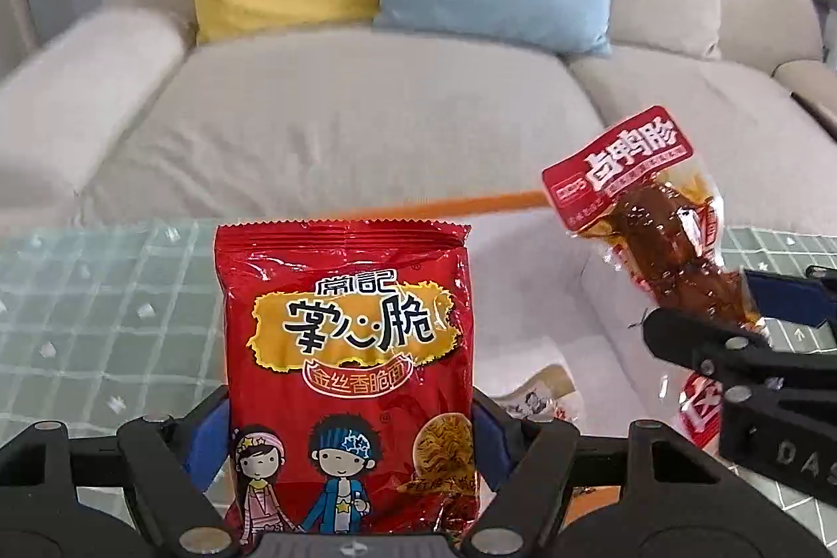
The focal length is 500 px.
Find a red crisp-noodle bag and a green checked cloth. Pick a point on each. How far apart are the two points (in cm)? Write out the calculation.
Red crisp-noodle bag: at (348, 322), depth ≈ 13.8 cm
Green checked cloth: at (90, 331), depth ≈ 39.9 cm
Gap across the image ≈ 23.7 cm
Depth gap = 39.9 - 13.8 = 26.1 cm
Straight-line distance = sqrt(gap across the image^2 + depth gap^2) = sqrt(23.7^2 + 26.1^2) = 35.3 cm
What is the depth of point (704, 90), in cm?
67.3
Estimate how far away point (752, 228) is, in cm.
46.1
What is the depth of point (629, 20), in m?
0.78
